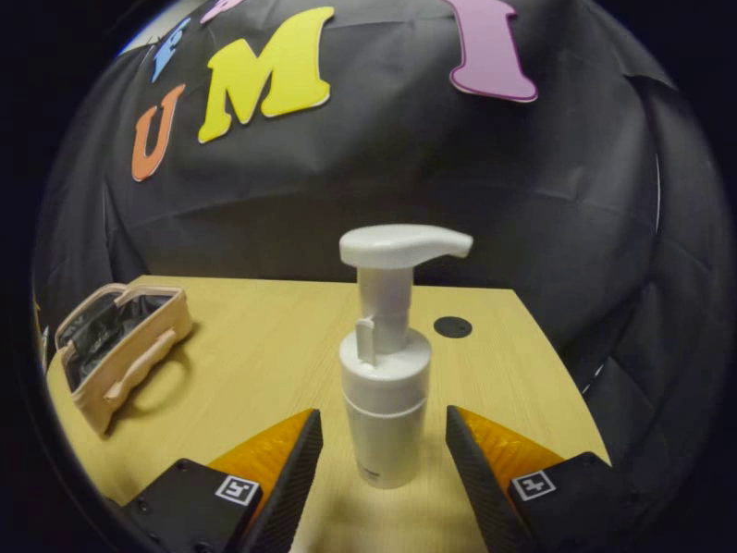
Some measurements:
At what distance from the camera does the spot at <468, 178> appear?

52.8 centimeters.

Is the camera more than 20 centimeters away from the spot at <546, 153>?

Yes.

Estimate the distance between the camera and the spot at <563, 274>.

56.3 centimeters.

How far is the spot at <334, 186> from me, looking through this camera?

57.8 centimeters.

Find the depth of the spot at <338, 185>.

57.5 centimeters.

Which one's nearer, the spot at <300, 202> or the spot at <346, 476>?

The spot at <346, 476>.

